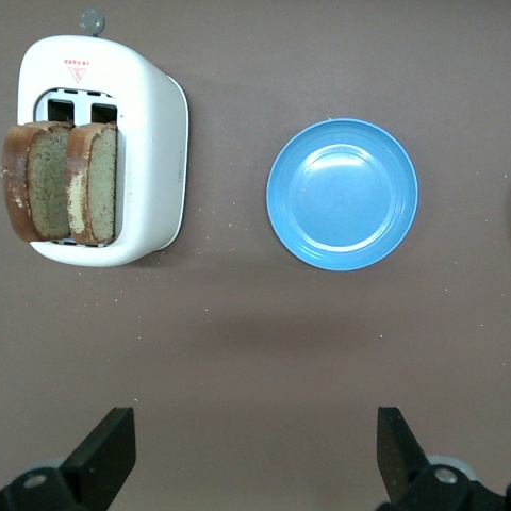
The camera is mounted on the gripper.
Ignoring sideways offset, the bread slice located at (35, 146) is ahead of the fingertips along the gripper's pointing direction by 187 mm.
The arm's lateral step to align the jaws with the bread slice located at (35, 146) is 195 mm left.
Measured against the claw, the blue plate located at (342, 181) lies right.
The approach-axis offset between the TCP and the blue plate is 403 mm.
Relative to where the jaws point in the wrist view, the blue plate is 133 mm up.
The up/down move of the end effector in its own frame that lines it up with the bread slice located at (35, 146) is 141 mm up.
